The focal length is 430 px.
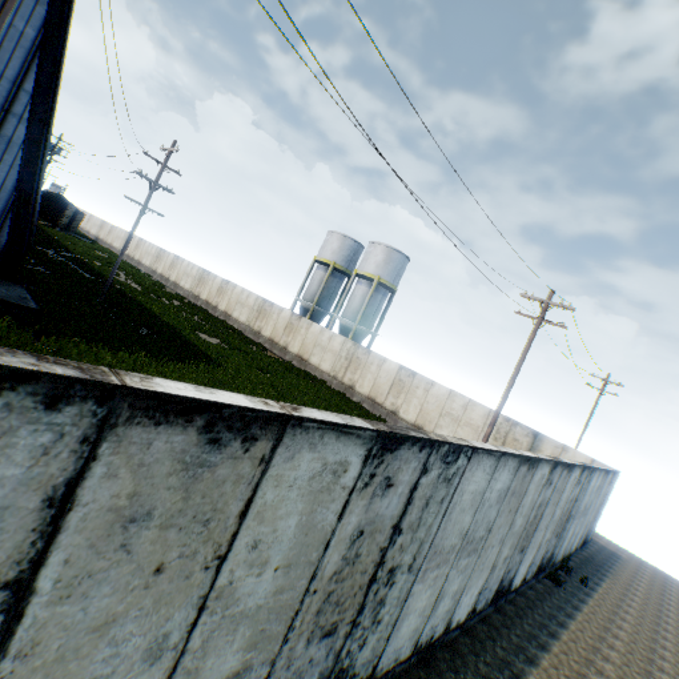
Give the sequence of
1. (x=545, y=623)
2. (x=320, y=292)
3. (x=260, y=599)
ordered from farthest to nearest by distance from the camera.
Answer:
(x=320, y=292) > (x=545, y=623) > (x=260, y=599)

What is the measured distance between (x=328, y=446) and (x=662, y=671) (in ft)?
45.6

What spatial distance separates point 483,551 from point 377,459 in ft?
16.9

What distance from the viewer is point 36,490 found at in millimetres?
1940

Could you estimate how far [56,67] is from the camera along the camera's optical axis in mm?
14161

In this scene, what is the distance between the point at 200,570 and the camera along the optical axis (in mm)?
2921

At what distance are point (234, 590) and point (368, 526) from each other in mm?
1585

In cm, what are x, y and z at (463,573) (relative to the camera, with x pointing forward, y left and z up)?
(754, -203, -383)

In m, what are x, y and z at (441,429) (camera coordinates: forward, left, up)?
(25.11, -5.71, -4.99)

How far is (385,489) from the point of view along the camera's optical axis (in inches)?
175

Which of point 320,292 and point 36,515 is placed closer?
point 36,515

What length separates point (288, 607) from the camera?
3898mm

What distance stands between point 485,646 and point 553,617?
159 inches

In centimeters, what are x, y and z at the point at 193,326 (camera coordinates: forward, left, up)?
(2735, 958, 90)

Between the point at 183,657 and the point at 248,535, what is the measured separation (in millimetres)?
919

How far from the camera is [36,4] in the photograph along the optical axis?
43.4 feet

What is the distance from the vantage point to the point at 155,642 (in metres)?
2.86

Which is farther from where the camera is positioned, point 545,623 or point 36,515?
point 545,623

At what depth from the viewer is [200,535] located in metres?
2.81

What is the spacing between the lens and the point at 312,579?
403 cm

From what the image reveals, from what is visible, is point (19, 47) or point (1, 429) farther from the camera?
point (19, 47)

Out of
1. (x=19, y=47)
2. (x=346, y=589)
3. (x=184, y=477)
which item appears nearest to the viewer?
(x=184, y=477)

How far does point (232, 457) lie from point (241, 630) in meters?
1.70
